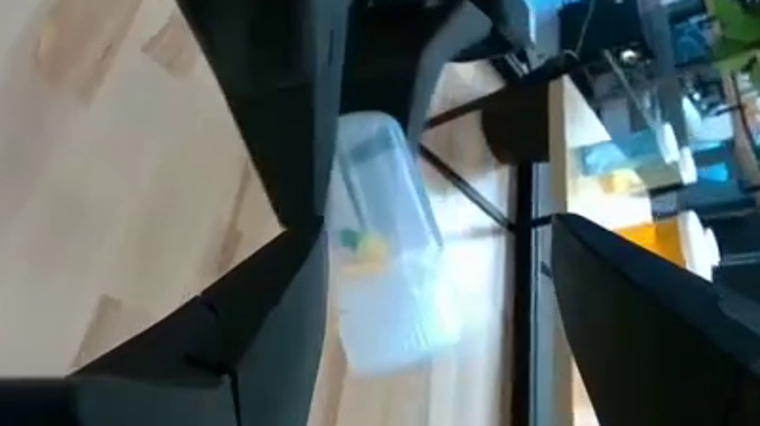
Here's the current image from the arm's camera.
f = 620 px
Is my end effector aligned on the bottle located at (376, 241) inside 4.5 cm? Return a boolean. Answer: True
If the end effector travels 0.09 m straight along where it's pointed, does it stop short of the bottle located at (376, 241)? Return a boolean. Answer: False
